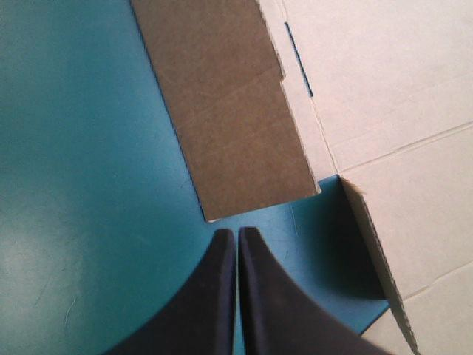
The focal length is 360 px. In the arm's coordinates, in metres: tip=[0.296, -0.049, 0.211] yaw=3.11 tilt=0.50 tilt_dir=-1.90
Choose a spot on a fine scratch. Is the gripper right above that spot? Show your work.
Fine scratch: pixel (66, 317)
Going straight down, the gripper lands at: (205, 227)
Error right in the image ≈ -0.090 m
Error up in the image ≈ -0.053 m
Image right, in the arm's axes = (cos(yaw), sin(yaw)) = (cos(3.11), sin(3.11)) = (-1.000, 0.032)
Image up, in the arm's axes = (-sin(yaw), cos(yaw)) = (-0.032, -1.000)
Move = error right × image right + error up × image up = -0.090 × (-1.000, 0.032) + (-0.053) × (-0.032, -1.000) = (0.092, 0.050) m
Goal = tip + move = (0.296, -0.049) + (0.092, 0.050) = (0.388, 0.001) m
Length of the move = √(0.092² + 0.050²) = 0.105 m
Lined up (within 0.02 m)? 0.105 ≥ 0.02, so no
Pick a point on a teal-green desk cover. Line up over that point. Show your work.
Teal-green desk cover: pixel (106, 233)
Going straight down, the gripper lands at: (205, 227)
Error right in the image ≈ -0.067 m
Error up in the image ≈ 0.000 m
Image right, in the arm's axes = (cos(yaw), sin(yaw)) = (cos(3.11), sin(3.11)) = (-1.000, 0.032)
Image up, in the arm's axes = (-sin(yaw), cos(yaw)) = (-0.032, -1.000)
Move = error right × image right + error up × image up = -0.067 × (-1.000, 0.032) + 0.000 × (-0.032, -1.000) = (0.067, -0.002) m
Goal = tip + move = (0.296, -0.049) + (0.067, -0.002) = (0.363, -0.051) m
Length of the move = √(0.067² + (-0.002)²) = 0.067 m
Lined up before the move (within 0.02 m)? 0.067 ≥ 0.02, so no
